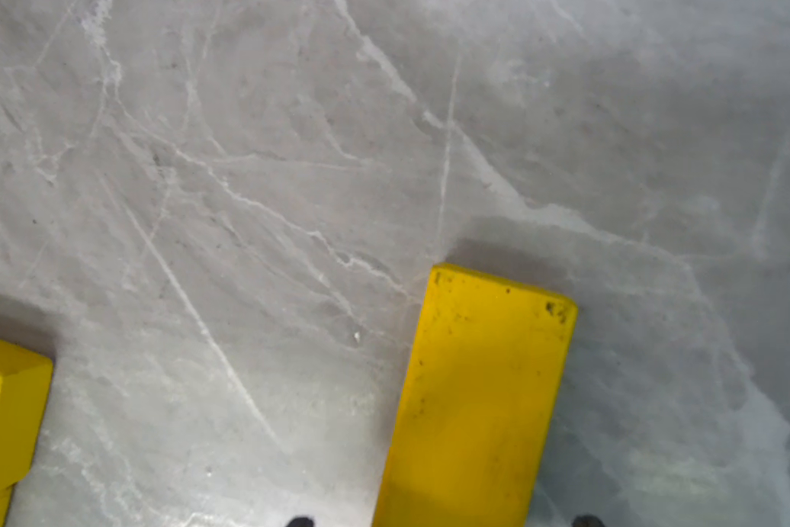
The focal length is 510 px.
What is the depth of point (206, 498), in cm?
12.6
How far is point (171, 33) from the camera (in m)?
0.125
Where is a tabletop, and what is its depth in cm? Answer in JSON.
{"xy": [757, 43], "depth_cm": 10.7}
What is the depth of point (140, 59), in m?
0.126
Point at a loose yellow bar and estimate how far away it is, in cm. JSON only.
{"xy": [471, 440], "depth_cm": 10.3}
